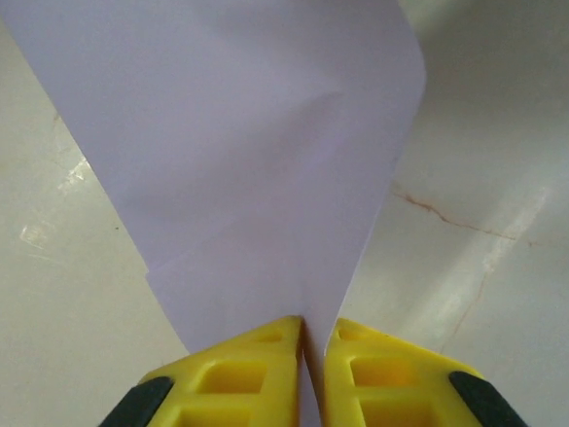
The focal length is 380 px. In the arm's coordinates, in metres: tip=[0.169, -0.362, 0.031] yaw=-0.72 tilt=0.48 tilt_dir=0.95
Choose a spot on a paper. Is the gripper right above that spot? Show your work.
Paper: pixel (255, 135)
Where the gripper would land: (312, 318)
Error right in the picture: about -0.016 m
Error up in the picture: about 0.051 m
Picture right, in the arm's axes = (cos(yaw), sin(yaw)) = (cos(-0.72), sin(-0.72)) = (0.752, -0.659)
Picture up, in the arm's axes = (-sin(yaw), cos(yaw)) = (0.659, 0.752)
Move = error right * picture right + error up * picture up = -0.016 * (0.752, -0.659) + 0.051 * (0.659, 0.752) = (0.022, 0.049) m
Target = tip + move = (0.169, -0.362) + (0.022, 0.049) = (0.191, -0.313) m
Length of the move = sqrt(0.022^2 + 0.049^2) = 0.054 m
Lined up (within 0.02 m)? 0.054 >= 0.02, so no
